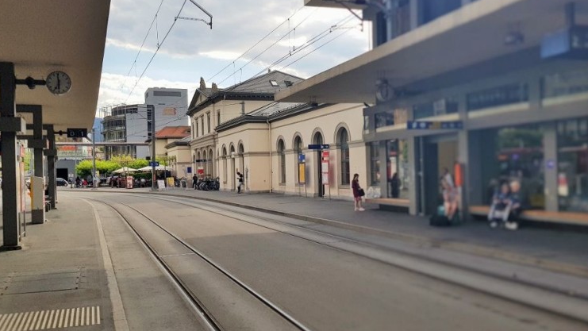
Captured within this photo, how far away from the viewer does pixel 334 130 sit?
27324mm

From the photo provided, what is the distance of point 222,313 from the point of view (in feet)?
22.9

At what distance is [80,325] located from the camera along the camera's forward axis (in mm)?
6385

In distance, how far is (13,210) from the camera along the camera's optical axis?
12.4 meters

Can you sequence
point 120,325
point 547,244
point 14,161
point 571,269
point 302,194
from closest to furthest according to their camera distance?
point 120,325 → point 571,269 → point 547,244 → point 14,161 → point 302,194

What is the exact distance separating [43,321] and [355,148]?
19.4 meters

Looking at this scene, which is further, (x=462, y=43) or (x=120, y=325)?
(x=462, y=43)

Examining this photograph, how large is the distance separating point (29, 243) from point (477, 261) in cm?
1110

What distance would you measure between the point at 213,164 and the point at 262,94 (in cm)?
903

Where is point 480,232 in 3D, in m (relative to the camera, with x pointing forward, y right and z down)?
(12.08, 4.36, 1.58)

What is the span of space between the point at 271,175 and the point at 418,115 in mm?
23037

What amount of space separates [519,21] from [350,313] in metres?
6.81

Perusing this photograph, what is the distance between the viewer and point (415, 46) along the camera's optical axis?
477 inches

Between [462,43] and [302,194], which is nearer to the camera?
[462,43]

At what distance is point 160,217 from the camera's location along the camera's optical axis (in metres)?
22.3

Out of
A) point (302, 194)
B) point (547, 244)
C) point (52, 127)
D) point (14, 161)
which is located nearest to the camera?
point (547, 244)

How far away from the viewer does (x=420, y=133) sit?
639 inches

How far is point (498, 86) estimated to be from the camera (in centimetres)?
1277

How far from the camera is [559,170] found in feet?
37.8

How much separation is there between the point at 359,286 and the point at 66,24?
6.90 meters

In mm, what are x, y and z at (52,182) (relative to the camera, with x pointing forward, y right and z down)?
(25932, -12025, 831)

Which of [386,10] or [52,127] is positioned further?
[52,127]

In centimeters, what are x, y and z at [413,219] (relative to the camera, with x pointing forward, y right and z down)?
(1587, 365, 166)
